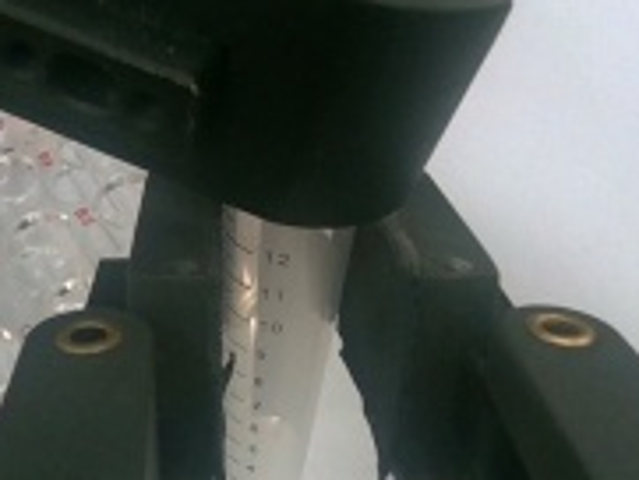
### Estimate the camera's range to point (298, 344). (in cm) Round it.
Approximately 10 cm.

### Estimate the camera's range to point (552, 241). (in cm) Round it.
Approximately 28 cm.

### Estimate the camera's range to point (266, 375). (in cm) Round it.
Approximately 10 cm.

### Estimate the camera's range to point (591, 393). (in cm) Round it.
Approximately 7 cm.

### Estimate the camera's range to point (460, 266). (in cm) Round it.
Approximately 8 cm.

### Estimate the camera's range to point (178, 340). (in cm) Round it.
Approximately 8 cm.

